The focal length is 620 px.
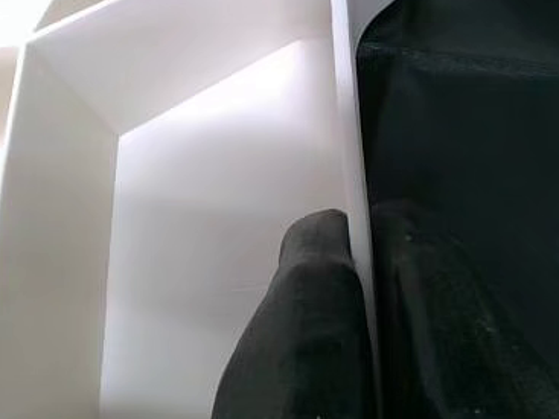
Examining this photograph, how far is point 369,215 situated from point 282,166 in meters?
0.048

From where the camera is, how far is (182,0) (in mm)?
120

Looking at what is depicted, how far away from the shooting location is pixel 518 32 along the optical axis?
0.409 feet

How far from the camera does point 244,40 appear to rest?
0.434 feet

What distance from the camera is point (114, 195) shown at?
0.456ft

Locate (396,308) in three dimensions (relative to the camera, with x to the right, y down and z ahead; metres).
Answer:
(0.013, 0.011, 0.069)

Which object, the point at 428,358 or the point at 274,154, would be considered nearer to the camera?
the point at 428,358

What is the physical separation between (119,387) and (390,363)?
0.226 ft

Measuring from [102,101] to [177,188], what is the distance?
25 mm

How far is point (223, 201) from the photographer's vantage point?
0.131 meters

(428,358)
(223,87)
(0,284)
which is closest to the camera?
(428,358)

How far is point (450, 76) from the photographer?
12.6cm

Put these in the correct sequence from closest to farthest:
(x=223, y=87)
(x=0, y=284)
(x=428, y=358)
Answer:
1. (x=428, y=358)
2. (x=0, y=284)
3. (x=223, y=87)

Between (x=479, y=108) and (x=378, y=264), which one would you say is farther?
(x=479, y=108)

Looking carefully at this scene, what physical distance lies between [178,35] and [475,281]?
0.276 ft

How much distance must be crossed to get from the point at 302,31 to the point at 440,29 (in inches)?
1.17

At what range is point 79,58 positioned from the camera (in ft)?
0.412

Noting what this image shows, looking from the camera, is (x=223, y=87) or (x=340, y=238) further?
(x=223, y=87)

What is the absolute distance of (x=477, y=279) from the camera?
0.070 metres

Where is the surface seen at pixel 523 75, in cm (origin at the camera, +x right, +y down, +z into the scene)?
(4.8, -2.7, 12.0)

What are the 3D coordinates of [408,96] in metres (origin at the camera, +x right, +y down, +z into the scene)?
(0.027, -0.024, 0.129)

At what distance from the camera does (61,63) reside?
0.412 feet
